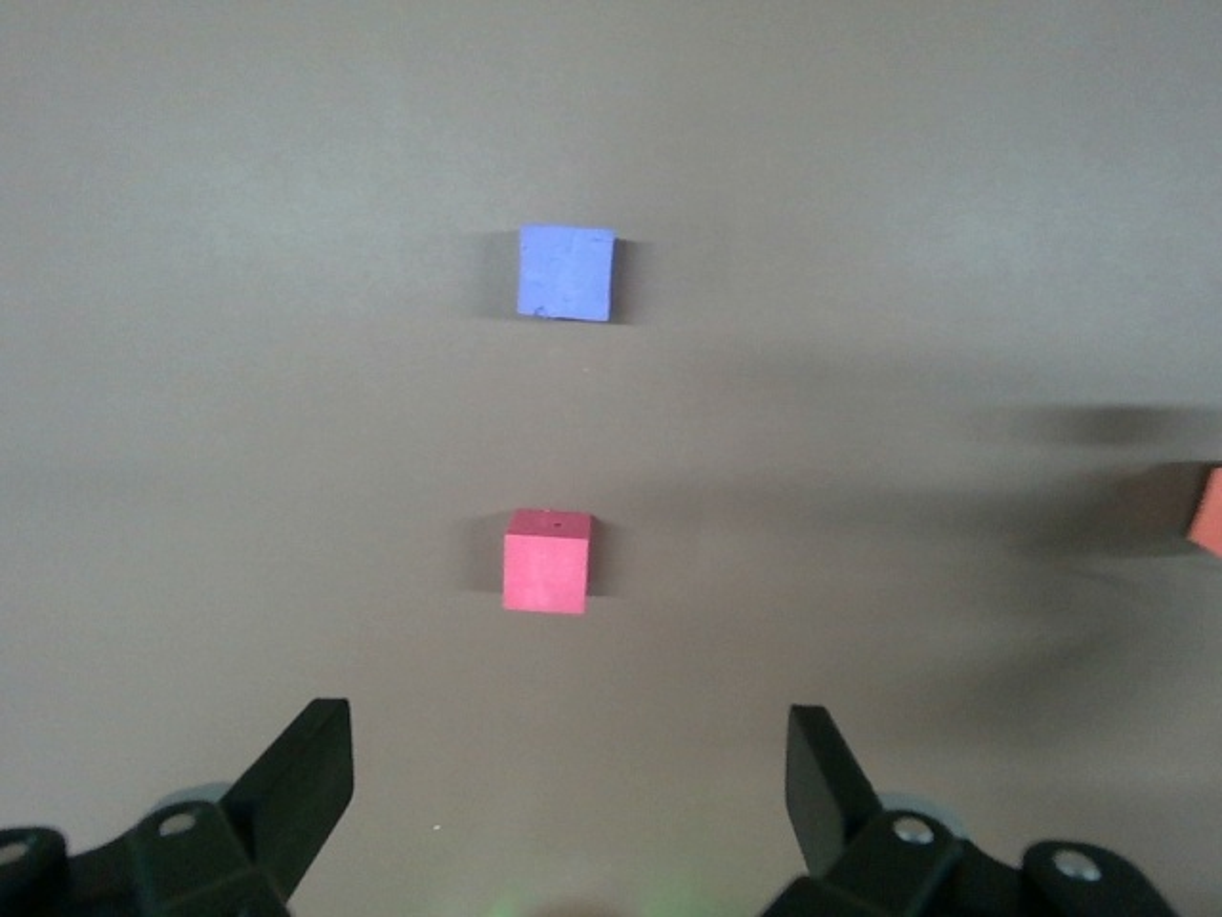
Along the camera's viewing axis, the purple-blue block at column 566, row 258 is 48.7 centimeters out.
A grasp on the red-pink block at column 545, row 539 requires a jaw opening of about 6.0 centimeters.
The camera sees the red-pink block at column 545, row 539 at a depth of 53.5 centimeters.
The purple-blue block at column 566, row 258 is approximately 5.9 centimeters in width.
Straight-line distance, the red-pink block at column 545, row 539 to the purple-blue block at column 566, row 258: 19.6 centimeters.
